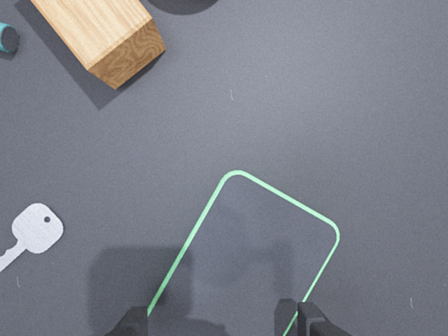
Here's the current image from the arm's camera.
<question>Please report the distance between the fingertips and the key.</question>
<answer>~11.8 cm</answer>
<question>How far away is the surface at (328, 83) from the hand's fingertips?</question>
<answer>~14.5 cm</answer>
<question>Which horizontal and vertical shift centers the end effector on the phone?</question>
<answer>Right by 1.2 cm; up by 2.3 cm</answer>
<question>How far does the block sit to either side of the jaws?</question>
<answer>Left by 5.2 cm</answer>
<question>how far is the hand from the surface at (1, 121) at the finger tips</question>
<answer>~16.8 cm</answer>
